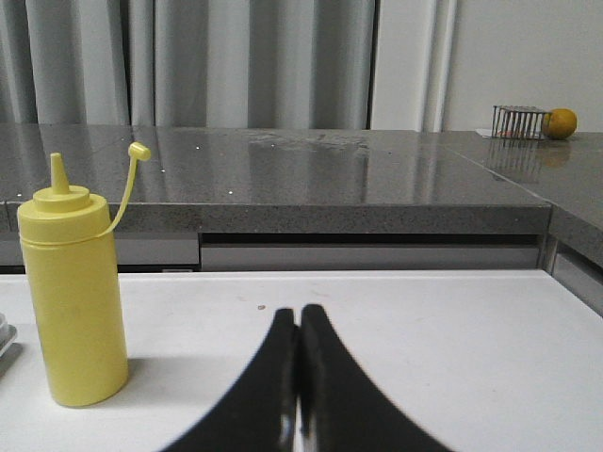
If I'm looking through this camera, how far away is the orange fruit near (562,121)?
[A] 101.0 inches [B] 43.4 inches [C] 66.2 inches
[B]

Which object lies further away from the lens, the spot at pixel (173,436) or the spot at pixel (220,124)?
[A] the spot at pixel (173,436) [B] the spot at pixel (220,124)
[B]

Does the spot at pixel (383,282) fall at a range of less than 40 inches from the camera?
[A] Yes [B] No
[A]

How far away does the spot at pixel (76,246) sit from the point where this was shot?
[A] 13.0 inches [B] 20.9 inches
[A]

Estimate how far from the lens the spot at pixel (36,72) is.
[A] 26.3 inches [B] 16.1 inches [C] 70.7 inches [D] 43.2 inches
[D]

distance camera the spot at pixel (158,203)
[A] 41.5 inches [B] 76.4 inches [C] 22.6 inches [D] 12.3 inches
[C]

